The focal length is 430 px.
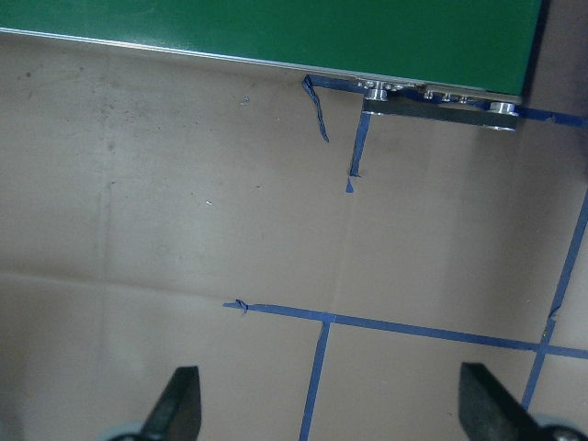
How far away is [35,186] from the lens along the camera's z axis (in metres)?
0.433

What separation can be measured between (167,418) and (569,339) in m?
0.486

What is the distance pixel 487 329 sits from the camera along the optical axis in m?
0.459

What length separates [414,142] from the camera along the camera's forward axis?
0.418 meters

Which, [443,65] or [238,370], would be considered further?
[238,370]

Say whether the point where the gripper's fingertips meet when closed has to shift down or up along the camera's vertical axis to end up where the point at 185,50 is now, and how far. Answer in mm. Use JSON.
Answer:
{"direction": "up", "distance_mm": 191}

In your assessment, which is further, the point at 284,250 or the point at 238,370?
the point at 238,370

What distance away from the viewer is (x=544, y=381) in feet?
1.547

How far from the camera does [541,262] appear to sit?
44.2 cm

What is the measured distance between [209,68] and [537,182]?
1.116 feet

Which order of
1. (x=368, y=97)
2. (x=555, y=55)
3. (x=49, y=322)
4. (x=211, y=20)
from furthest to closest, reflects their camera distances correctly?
(x=49, y=322)
(x=555, y=55)
(x=368, y=97)
(x=211, y=20)

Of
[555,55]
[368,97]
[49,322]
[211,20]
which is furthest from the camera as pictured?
[49,322]

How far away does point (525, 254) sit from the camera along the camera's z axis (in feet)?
1.447

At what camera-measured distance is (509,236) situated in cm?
43.7

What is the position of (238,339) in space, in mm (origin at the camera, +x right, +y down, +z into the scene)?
(-63, 130, 467)

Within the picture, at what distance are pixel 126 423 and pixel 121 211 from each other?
0.818ft

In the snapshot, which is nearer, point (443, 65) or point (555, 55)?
point (443, 65)

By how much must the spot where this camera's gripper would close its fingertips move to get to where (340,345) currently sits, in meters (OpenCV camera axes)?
(0.037, 0.079, 0.306)

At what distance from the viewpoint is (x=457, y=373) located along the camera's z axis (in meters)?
0.471

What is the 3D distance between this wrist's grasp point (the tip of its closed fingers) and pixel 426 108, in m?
0.263

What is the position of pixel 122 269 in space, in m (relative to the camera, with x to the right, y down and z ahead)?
(-0.183, 0.052, 0.451)

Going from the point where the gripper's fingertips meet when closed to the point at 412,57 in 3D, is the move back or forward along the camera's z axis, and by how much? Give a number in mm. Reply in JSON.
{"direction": "forward", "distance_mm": 173}

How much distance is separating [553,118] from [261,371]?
39.6cm

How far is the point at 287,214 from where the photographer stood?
0.436 metres

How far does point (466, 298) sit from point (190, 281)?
0.292 meters

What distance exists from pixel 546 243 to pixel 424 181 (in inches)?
5.64

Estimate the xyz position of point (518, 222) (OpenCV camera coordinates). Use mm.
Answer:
(226, 2, 434)
